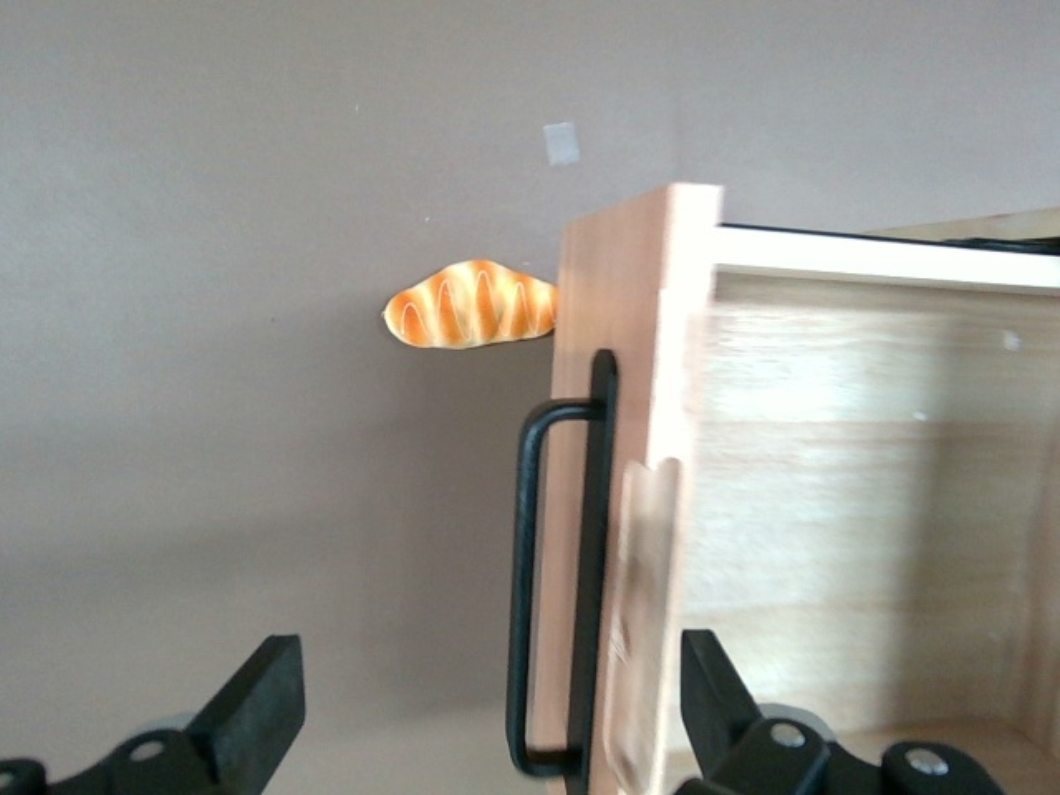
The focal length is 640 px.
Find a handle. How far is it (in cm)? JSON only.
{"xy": [554, 762], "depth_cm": 27.5}
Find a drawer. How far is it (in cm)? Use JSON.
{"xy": [833, 489], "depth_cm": 34.7}
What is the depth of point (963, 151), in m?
0.560
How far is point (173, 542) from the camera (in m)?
0.483
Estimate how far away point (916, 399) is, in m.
0.347
